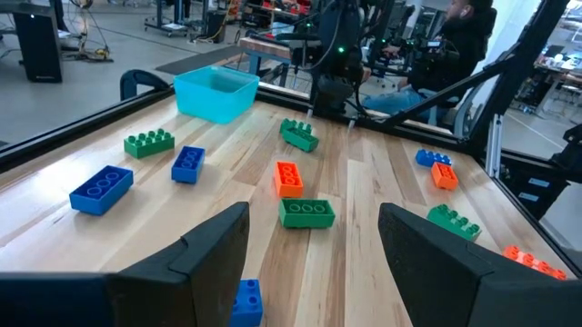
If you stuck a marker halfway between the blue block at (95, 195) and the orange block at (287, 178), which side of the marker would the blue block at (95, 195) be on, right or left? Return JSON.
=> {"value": "left"}
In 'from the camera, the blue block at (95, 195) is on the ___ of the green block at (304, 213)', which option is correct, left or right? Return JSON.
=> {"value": "left"}
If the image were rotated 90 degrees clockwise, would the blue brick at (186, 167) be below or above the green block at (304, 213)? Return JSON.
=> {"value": "above"}
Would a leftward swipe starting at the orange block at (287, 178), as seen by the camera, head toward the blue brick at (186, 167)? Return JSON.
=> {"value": "yes"}
